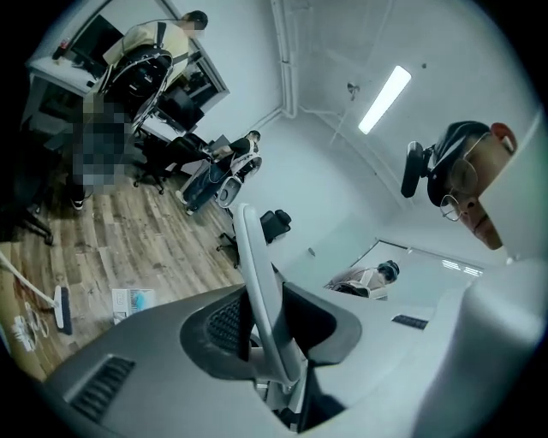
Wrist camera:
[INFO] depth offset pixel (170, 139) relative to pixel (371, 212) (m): -1.47
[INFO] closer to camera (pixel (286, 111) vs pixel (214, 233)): pixel (214, 233)
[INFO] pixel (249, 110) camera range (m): 2.27
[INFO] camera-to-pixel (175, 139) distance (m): 1.04
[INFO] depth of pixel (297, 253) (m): 2.89
